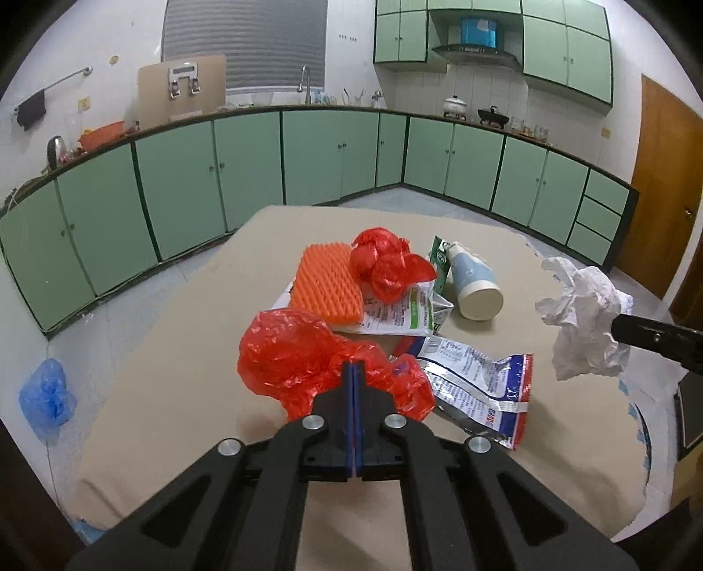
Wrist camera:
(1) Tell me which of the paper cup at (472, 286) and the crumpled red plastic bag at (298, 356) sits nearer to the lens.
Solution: the crumpled red plastic bag
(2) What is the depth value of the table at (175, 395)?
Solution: 191 mm
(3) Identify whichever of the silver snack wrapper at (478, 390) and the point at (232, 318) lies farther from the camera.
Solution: the point at (232, 318)
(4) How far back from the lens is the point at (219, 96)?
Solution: 1119 mm
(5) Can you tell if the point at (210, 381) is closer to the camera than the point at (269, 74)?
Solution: yes
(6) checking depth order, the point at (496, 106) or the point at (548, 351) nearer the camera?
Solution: the point at (548, 351)
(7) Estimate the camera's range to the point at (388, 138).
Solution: 2036 mm
